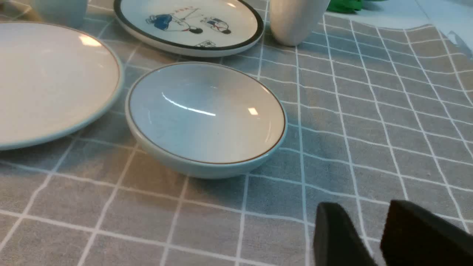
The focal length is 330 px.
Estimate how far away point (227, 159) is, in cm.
28.1
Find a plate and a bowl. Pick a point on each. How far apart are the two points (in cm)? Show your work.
Plate: pixel (47, 81), depth: about 30.5 cm
Bowl: pixel (207, 118), depth: about 31.5 cm
Gap in the image plane: about 14.7 cm
Depth gap = 31.5 - 30.5 = 1.0 cm
Distance = sqrt(gap in the image plane^2 + depth gap^2) = sqrt(14.7^2 + 1.0^2) = 14.7 cm
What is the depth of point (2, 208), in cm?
22.2
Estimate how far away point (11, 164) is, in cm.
24.7
